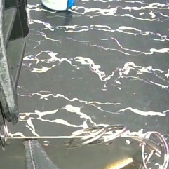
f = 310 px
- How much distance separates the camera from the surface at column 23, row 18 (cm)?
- about 19.8 centimetres
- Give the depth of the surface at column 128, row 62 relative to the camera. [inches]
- about 20.4 inches
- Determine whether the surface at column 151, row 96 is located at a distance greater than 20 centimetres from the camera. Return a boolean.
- true
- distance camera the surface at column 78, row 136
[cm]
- about 39.5 centimetres
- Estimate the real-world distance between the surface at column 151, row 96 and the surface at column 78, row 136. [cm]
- about 13.8 centimetres
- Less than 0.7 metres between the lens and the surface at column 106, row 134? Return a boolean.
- true
